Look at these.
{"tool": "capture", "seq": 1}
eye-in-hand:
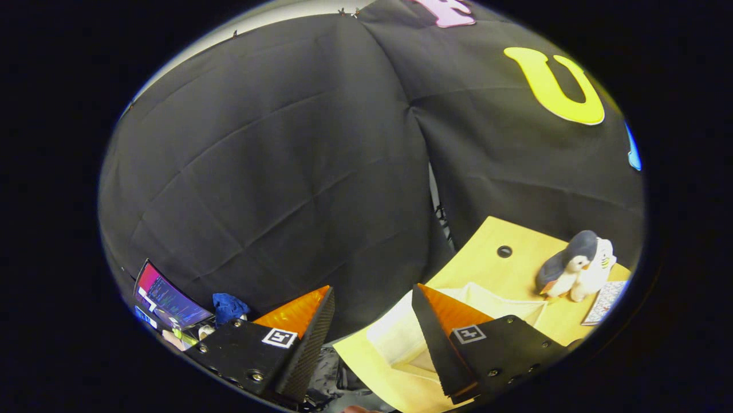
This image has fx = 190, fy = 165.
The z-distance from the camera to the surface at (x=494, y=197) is 0.668 m.
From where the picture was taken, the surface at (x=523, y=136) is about 0.421 m away.
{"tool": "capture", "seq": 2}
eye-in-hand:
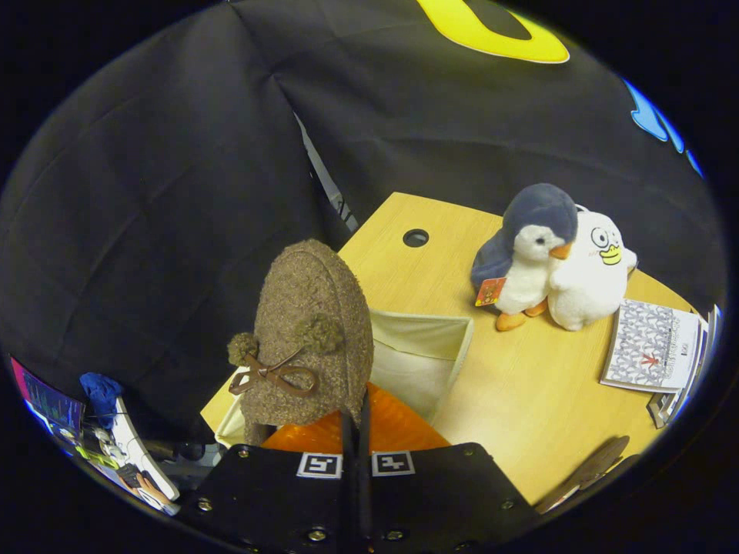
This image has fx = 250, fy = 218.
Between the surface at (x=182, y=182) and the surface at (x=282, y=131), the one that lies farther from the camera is the surface at (x=282, y=131).
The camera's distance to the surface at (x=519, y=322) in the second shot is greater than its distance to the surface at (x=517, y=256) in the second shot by 0.062 m.
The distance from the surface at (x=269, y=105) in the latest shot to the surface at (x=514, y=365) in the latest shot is 0.941 m.
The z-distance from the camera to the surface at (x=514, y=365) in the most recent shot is 0.325 m.
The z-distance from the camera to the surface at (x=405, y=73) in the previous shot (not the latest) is 0.572 m.
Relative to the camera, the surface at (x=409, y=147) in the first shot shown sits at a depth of 0.749 m.
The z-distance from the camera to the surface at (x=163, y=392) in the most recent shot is 0.618 m.
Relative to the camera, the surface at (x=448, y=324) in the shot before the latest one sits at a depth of 0.078 m.
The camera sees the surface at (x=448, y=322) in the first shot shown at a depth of 0.081 m.
